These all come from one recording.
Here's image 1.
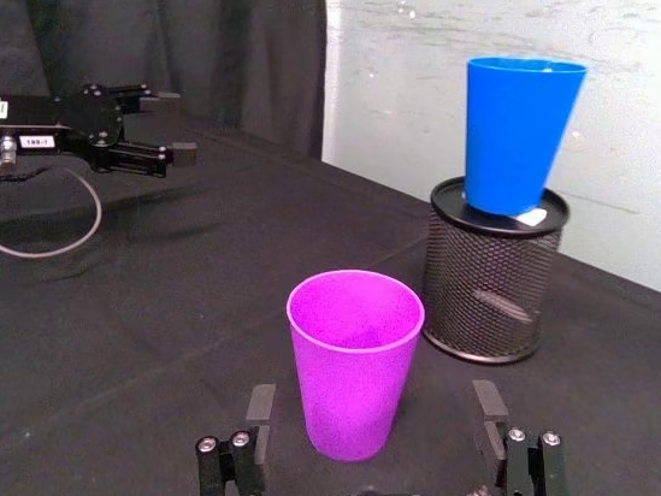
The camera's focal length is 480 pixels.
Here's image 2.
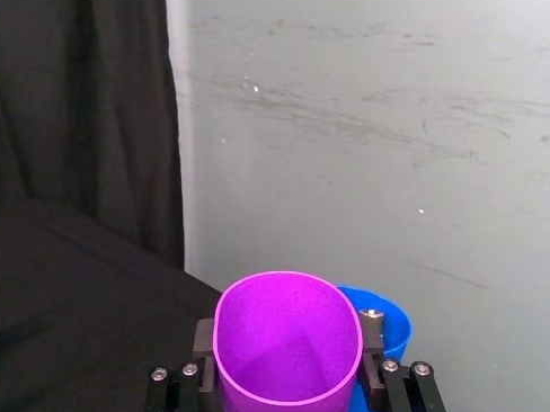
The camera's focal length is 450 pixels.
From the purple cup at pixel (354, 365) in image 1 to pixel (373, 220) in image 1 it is 318 mm.
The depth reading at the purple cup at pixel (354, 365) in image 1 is 193 mm.
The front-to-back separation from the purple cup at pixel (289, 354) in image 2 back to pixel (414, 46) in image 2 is 413 mm.
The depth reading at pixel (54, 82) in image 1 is 732 mm.
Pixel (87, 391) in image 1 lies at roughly 275 mm from the camera.
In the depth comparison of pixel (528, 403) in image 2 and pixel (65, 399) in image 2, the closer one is pixel (65, 399) in image 2.
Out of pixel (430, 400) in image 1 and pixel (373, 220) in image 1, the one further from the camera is pixel (373, 220) in image 1.
